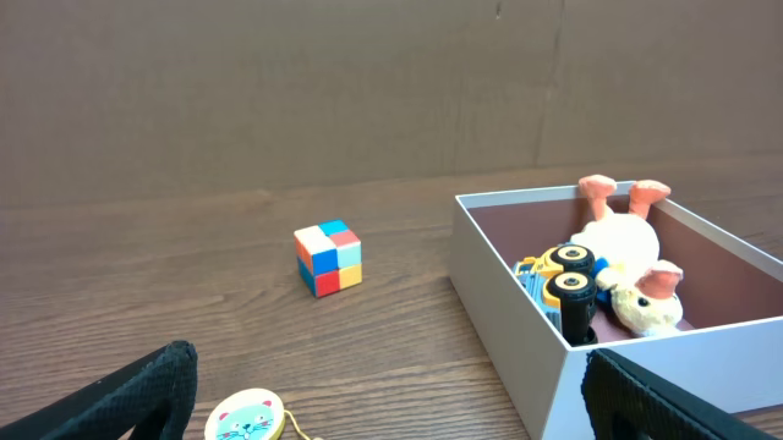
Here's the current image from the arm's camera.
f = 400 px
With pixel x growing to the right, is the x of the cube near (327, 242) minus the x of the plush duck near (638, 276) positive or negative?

Negative

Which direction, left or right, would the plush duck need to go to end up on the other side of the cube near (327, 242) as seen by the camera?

Left

